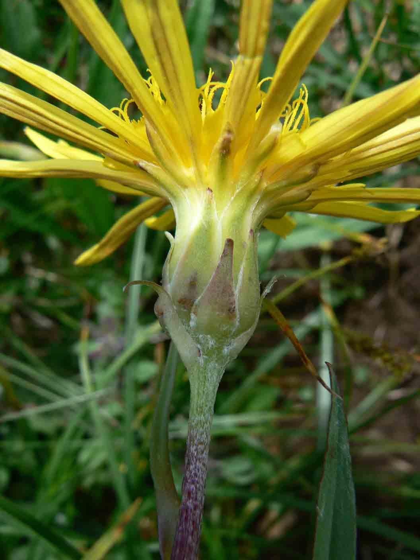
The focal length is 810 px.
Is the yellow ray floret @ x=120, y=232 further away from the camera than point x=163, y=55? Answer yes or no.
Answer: yes
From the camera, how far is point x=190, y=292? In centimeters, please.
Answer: 7.2 centimetres
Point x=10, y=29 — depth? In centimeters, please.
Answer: 12.4 centimetres
